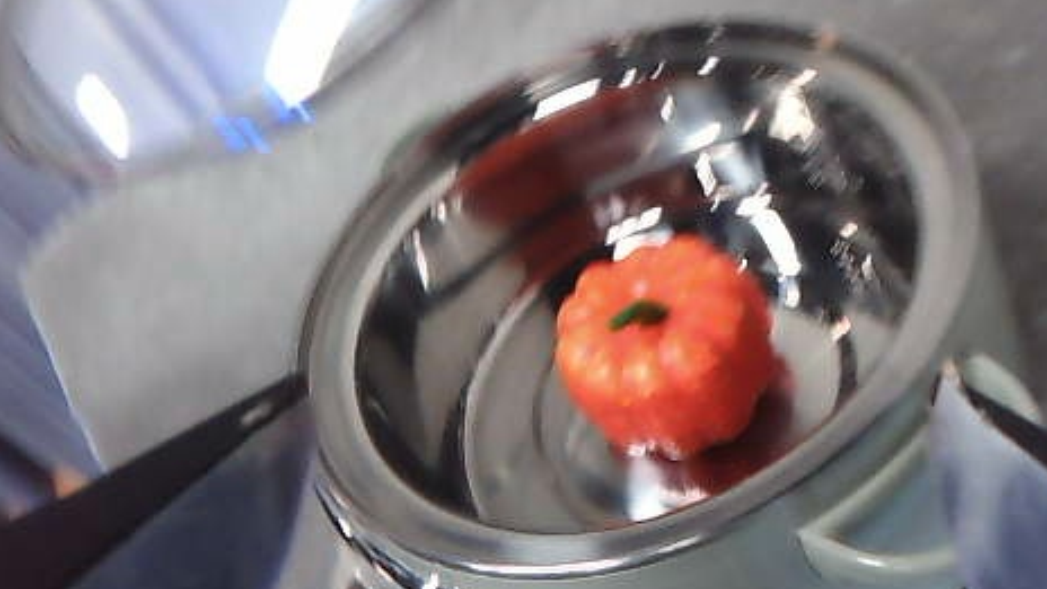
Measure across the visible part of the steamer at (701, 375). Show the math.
True size ≈ 21.5 cm
Edge pixels: (323, 472), (1005, 299)
Size in the image = √((1005 − 323)² + (472 − 299)²) = 704 px
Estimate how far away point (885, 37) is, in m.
0.578
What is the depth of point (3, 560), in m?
0.082
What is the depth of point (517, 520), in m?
0.383
